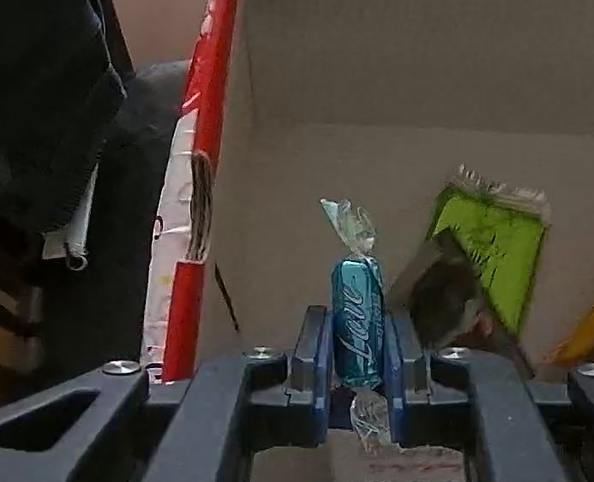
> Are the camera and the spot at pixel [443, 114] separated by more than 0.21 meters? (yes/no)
Yes
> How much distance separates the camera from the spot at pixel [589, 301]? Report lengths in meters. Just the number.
0.244
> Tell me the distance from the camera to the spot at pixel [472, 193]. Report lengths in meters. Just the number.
0.247
